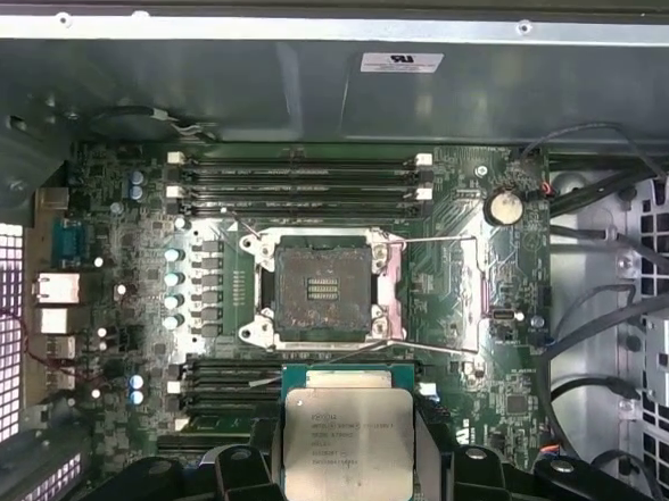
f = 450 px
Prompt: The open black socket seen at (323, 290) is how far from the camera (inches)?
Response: 11

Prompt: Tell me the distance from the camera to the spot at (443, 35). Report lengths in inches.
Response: 5

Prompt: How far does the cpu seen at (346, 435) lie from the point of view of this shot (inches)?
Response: 6

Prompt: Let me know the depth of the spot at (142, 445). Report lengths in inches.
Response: 11

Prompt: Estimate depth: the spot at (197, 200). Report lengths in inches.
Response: 11

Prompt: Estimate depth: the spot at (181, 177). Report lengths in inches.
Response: 10

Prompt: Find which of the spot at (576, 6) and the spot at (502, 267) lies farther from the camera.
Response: spot at (502, 267)

